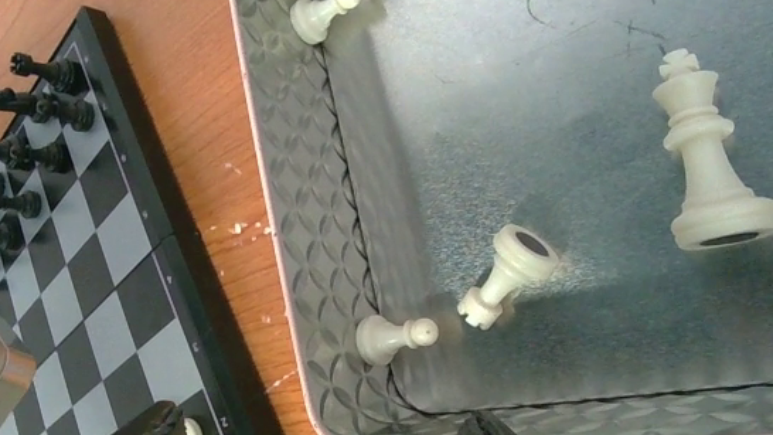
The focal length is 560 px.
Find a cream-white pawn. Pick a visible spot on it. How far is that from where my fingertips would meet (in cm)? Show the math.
Where the fingertips would meet: pixel (327, 431), depth ≈ 9.6 cm
Cream-white pawn: pixel (381, 337), depth ≈ 16.8 cm
Ahead = object depth − fingertip depth = 16.8 − 9.6 = 7.2 cm
Right of the fingertips ≈ 1.7 cm
Down from the fingertips ≈ -0.4 cm
Total distance = √(ahead² + right² + down²) = √(7.2² + 1.7² + (-0.4)²) = 7.4 cm
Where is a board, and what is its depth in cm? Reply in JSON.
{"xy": [111, 294], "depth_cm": 25.9}
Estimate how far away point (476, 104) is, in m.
0.17
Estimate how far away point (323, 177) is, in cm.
17.9
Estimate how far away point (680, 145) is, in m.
0.13
